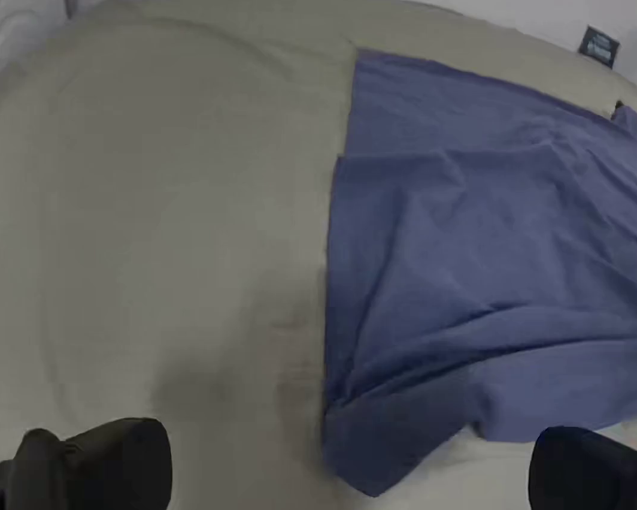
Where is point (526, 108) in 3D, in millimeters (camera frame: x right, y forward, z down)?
(277, 378, -205)

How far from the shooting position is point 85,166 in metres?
0.270

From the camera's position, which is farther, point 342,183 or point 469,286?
point 342,183

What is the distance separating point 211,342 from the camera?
0.186 metres

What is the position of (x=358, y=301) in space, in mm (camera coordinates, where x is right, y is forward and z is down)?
(24, 203, 28)

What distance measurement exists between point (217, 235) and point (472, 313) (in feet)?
0.577

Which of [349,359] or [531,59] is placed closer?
[349,359]

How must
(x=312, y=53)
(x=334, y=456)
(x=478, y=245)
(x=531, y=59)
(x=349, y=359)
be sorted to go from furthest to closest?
(x=531, y=59) > (x=312, y=53) > (x=478, y=245) > (x=349, y=359) > (x=334, y=456)

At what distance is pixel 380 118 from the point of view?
31.7 centimetres

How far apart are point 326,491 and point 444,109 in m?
0.371

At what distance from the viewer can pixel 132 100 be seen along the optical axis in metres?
0.335

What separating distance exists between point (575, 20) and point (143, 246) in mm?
1406

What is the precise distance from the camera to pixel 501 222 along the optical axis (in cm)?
24.7

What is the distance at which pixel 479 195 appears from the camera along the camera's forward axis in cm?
26.3

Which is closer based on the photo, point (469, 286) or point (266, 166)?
point (469, 286)

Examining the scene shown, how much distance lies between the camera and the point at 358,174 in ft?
0.877

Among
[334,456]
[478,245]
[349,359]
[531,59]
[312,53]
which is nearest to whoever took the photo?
[334,456]

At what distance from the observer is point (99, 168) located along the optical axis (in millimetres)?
267

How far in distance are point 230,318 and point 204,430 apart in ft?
0.216

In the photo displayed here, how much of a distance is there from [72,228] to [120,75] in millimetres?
283

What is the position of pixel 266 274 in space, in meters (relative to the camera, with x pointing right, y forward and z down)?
(-0.033, 0.212, 0.012)

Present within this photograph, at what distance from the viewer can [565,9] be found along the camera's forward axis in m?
0.752
